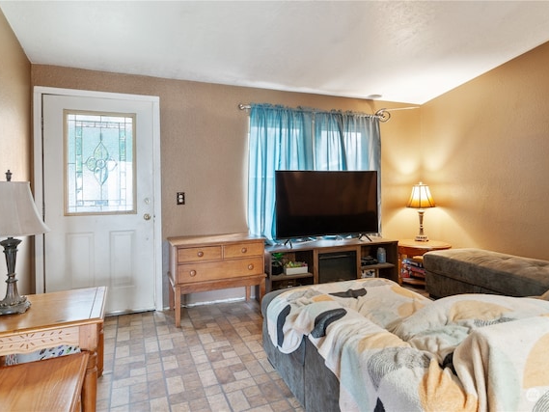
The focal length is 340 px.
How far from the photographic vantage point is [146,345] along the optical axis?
8.76 ft

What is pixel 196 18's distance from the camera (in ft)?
7.68

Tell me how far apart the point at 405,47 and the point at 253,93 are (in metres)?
1.64

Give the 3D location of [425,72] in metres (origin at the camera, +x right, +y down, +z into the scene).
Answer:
(1.54, -1.35, 3.35)

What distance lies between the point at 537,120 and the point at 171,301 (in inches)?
155

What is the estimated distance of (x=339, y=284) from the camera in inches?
92.1

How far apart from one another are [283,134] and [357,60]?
114 centimetres

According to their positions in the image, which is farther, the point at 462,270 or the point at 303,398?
the point at 462,270

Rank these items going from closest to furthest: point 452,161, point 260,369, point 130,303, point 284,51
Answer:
point 260,369 < point 284,51 < point 130,303 < point 452,161

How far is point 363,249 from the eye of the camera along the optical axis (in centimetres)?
402

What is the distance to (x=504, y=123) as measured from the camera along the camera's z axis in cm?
335

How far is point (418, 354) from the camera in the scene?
1.12 metres

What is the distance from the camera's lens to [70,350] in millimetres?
2467

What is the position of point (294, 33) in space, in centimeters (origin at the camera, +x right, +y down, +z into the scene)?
(16, -130, 253)

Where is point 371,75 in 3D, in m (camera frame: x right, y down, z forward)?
(1.00, -1.33, 3.38)

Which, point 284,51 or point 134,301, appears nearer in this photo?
point 284,51

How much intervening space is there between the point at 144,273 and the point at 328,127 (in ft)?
8.45

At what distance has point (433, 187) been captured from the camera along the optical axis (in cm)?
431

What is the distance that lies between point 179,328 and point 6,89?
7.19 ft

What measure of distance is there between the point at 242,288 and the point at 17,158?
7.62 ft

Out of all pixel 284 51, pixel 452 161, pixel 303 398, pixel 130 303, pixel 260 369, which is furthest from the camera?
pixel 452 161

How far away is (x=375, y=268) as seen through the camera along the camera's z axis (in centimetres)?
384
